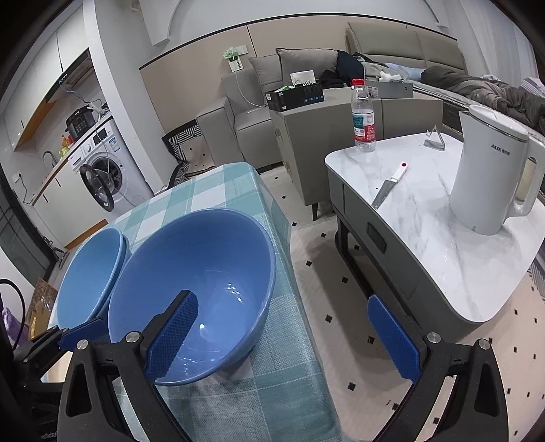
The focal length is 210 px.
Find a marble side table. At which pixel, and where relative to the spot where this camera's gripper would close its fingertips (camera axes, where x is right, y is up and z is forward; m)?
[443,245], offset (0.283, 0.019, 0.157)

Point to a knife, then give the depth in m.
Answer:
(388, 187), 0.417 m

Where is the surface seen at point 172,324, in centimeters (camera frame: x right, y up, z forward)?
(-5.0, -4.1, 7.9)

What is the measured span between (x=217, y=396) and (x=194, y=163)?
6.843 ft

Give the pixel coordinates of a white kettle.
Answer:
[491, 170]

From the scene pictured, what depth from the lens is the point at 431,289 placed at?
262 millimetres

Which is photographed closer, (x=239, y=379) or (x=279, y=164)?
(x=239, y=379)

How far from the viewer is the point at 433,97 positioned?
1.853 feet

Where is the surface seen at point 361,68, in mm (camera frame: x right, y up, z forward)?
(518, 1080, 952)

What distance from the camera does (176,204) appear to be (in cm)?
41.9

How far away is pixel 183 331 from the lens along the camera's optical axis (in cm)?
8.9

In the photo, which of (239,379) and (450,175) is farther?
(450,175)

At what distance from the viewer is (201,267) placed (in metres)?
0.217

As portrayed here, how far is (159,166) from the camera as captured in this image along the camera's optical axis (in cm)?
142.5

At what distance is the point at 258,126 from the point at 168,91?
1.143 meters

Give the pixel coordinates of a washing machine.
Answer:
[102, 177]

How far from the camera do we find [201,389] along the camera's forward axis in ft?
0.501

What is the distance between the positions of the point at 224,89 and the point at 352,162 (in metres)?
1.607

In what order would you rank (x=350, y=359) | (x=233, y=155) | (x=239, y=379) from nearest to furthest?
1. (x=239, y=379)
2. (x=350, y=359)
3. (x=233, y=155)

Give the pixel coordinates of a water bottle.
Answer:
(363,116)

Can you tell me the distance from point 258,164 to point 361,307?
105.6 cm

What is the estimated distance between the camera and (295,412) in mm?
126
